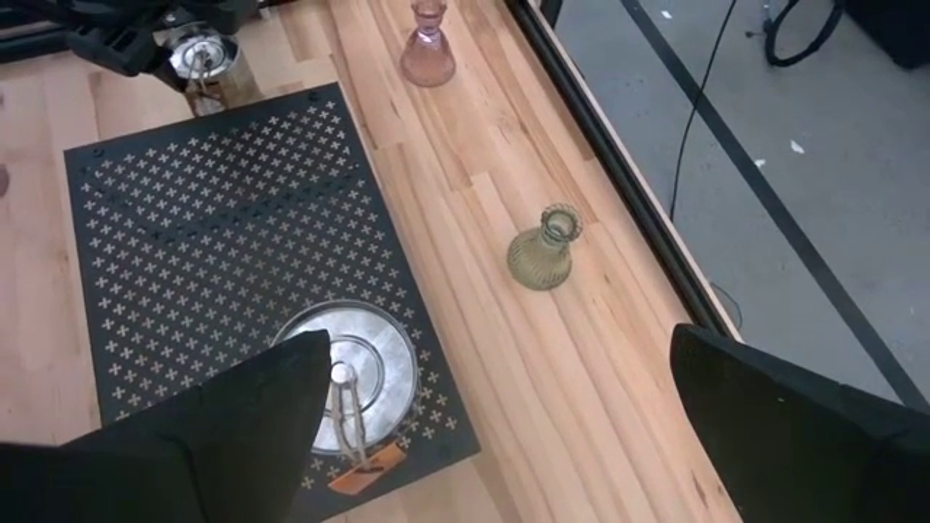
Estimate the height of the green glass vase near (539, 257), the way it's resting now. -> 86 millimeters
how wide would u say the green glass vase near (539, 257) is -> 60 millimeters
